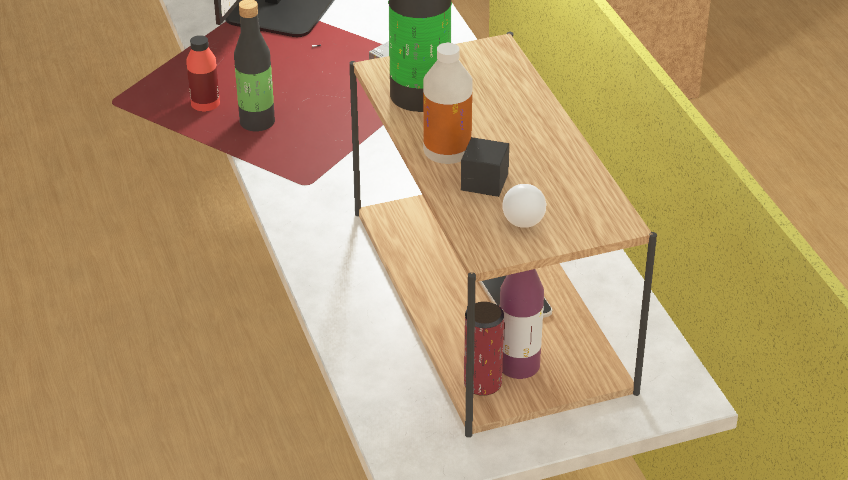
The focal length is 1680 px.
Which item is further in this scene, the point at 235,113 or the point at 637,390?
the point at 235,113

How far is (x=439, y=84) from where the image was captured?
222.8cm

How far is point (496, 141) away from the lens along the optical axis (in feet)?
7.38

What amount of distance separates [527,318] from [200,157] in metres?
1.92

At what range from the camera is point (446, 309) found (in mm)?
2477

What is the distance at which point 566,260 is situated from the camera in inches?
84.88

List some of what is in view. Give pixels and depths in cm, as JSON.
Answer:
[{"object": "bottle", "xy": [522, 323], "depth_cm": 229.7}]

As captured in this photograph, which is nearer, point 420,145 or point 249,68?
point 420,145

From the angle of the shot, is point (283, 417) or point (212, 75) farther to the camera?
point (283, 417)

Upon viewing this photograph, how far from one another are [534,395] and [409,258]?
13.63 inches

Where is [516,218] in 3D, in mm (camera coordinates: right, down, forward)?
(119, -28, 2160)

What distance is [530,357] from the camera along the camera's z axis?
234.1 cm

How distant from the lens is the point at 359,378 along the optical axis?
2384 millimetres

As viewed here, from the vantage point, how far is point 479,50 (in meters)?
2.52

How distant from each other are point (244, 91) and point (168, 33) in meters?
1.76

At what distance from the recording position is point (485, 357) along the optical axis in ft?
7.50

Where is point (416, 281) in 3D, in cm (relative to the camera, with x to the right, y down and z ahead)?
(-1.1, 6.2, 252.7)

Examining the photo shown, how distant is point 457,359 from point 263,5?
103.1cm
